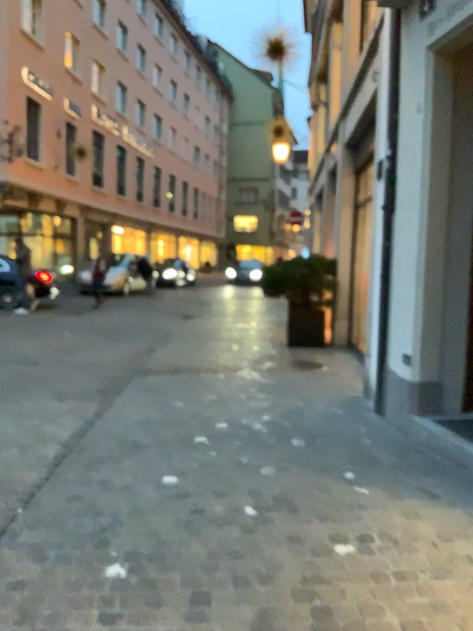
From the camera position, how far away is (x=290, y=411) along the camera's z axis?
4.59 metres

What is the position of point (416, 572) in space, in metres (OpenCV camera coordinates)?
(0.75, 1.09, 2.20)

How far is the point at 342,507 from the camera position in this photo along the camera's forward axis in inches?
109

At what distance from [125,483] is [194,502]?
490 millimetres

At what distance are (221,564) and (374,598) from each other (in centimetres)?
64

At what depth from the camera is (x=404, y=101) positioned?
4051 millimetres

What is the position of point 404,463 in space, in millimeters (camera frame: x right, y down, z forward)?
(1072, 985, 3381)

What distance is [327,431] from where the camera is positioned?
404cm

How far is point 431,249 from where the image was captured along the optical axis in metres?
3.85

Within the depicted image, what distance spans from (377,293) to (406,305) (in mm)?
627

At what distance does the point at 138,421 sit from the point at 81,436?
515 mm

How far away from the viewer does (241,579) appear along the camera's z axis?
2160 mm

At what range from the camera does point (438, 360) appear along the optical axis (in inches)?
156

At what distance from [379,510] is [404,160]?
8.41 ft

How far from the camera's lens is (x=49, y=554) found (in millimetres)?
2342

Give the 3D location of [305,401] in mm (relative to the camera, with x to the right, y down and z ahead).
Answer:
(646, 860, 4906)

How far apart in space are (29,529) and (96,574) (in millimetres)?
558

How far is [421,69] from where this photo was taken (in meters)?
3.79

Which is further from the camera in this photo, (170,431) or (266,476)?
(170,431)
